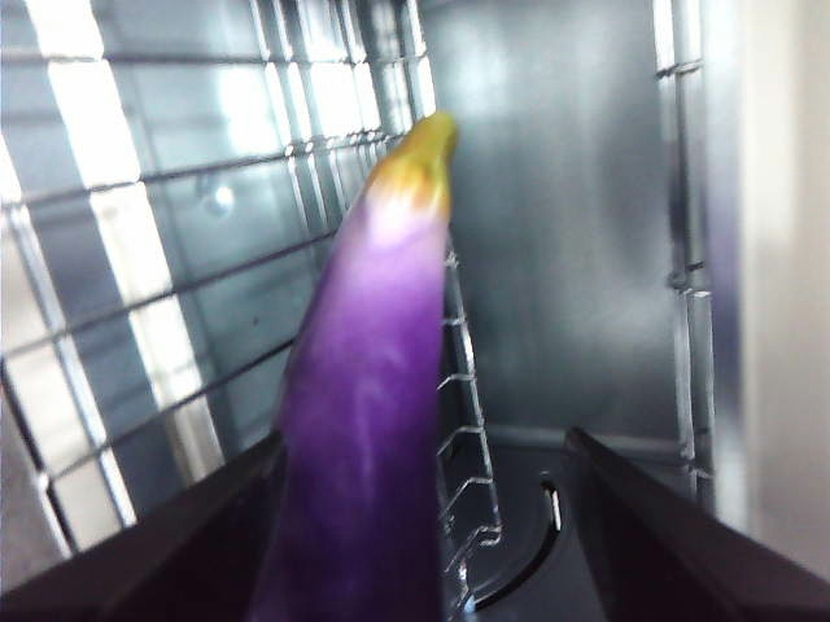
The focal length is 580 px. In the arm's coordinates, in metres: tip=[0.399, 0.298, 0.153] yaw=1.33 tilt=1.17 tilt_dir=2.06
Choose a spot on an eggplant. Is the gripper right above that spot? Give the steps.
Eggplant: pixel (363, 363)
Going straight down, the gripper lands at: (415, 449)
Offset right in the image ~ -0.010 m
Offset up in the image ~ 0.018 m
Image right, in the arm's axes = (cos(yaw), sin(yaw)) = (cos(1.33), sin(1.33)) = (0.238, 0.971)
Image up, in the arm's axes = (-sin(yaw), cos(yaw)) = (-0.971, 0.238)
Move = offset right * image right + offset up * image up = -0.010 * (0.238, 0.971) + 0.018 * (-0.971, 0.238) = (-0.020, -0.005) m
New position = tip + move = (0.399, 0.298) + (-0.020, -0.005) = (0.379, 0.293) m
Distance to move = sqrt((-0.020)**2 + (-0.005)**2) = 0.021 m
Lined up (within 0.02 m)? 0.021 >= 0.02, so no
